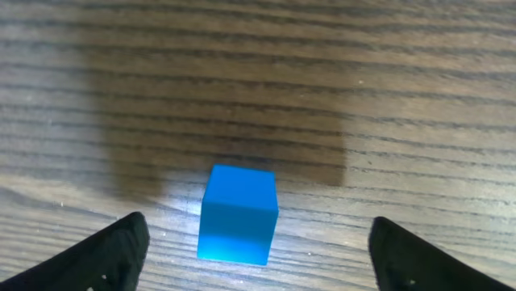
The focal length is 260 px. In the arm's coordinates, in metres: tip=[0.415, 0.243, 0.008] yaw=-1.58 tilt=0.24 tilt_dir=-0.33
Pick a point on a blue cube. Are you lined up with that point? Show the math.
Blue cube: at (238, 213)
Where the gripper would land: (259, 226)
Gap right in the picture ≈ -0.007 m
Gap up in the picture ≈ 0.010 m
Picture right, in the arm's axes = (cos(yaw), sin(yaw)) = (cos(-1.58), sin(-1.58)) = (-0.009, -1.000)
Picture up, in the arm's axes = (-sin(yaw), cos(yaw)) = (1.000, -0.009)
Move = gap right × picture right + gap up × picture up = -0.007 × (-0.009, -1.000) + 0.010 × (1.000, -0.009) = (0.010, 0.007) m
New position = tip + move = (0.415, 0.243) + (0.010, 0.007) = (0.425, 0.250) m
Distance to move = √(0.010² + 0.007²) = 0.012 m
Lined up (within 0.02 m)? 0.012 < 0.02, so yes
